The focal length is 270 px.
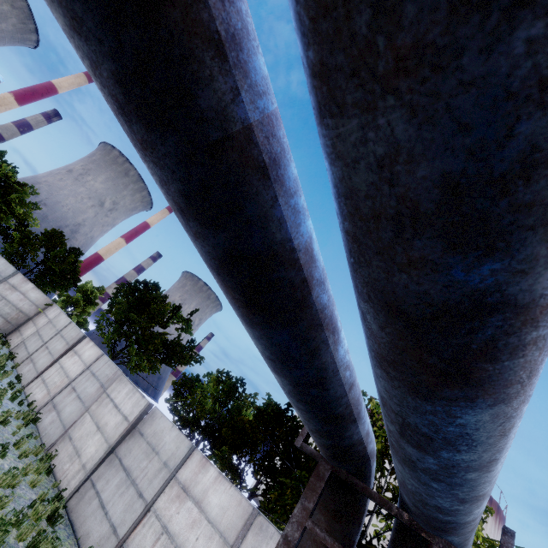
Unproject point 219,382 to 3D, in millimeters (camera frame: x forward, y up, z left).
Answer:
(18031, -7128, 3578)

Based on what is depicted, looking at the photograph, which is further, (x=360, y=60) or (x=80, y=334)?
(x=80, y=334)

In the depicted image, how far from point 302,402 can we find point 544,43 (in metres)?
1.97

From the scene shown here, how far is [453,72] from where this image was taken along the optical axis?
373mm

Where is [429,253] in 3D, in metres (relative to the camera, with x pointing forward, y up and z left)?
(0.57, 0.04, -0.32)

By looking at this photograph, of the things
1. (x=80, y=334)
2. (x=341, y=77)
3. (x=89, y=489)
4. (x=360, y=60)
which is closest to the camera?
(x=360, y=60)

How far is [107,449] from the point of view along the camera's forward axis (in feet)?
32.3

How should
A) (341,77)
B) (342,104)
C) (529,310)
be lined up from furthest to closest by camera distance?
(529,310) → (342,104) → (341,77)

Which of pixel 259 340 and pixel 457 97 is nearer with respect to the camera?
pixel 457 97

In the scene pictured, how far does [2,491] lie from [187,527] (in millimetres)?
5196

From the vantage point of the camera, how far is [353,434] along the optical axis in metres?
2.24

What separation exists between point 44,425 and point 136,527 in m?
7.58

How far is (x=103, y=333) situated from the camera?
1966 cm

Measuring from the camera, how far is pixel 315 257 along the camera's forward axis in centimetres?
135

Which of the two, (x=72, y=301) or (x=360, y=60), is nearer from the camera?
(x=360, y=60)

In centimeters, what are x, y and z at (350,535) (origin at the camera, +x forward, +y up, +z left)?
(272, -260, -76)

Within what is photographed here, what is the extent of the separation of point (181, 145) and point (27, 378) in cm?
2054

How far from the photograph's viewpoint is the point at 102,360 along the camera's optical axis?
14.2 metres

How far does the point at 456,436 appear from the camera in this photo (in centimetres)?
101

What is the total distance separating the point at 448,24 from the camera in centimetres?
35

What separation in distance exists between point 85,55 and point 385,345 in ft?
4.18

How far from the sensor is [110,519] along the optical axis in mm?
8195

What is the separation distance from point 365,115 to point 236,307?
3.66ft
